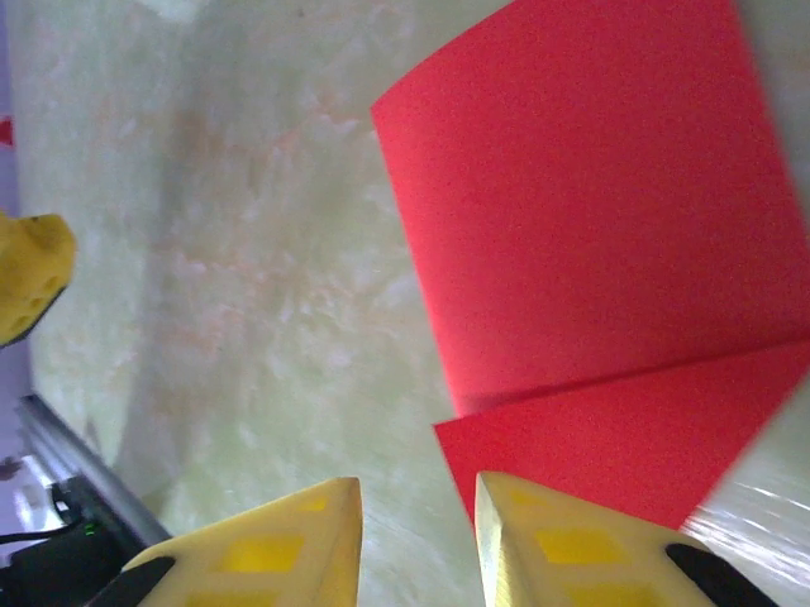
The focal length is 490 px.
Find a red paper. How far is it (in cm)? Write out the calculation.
Location: (598, 202)
Opposite edges: (409, 239), (773, 137)
Span in the image = √((773 − 409)² + (239 − 137)²) = 378 px
Physical span ≈ 10.4 cm
Depth = focal length × physical span ÷ span in the image = 490 × 10.4 ÷ 378 = 13.5 cm
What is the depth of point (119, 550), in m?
0.390
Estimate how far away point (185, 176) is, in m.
0.277
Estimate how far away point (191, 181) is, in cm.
27.2
